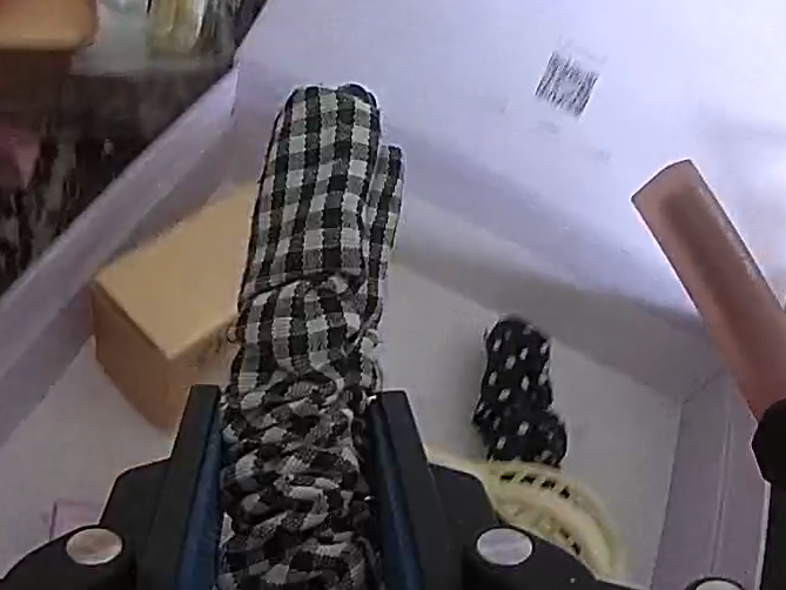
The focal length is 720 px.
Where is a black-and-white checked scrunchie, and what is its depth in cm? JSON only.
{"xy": [311, 366], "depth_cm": 10.7}
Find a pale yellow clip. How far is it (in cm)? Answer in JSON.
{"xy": [539, 501], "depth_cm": 18.1}
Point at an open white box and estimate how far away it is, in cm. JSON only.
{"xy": [13, 366], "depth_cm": 18.8}
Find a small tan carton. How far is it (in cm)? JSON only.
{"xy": [163, 309], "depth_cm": 19.5}
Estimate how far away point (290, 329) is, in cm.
10.8
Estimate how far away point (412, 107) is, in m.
0.245
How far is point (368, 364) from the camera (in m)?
0.112
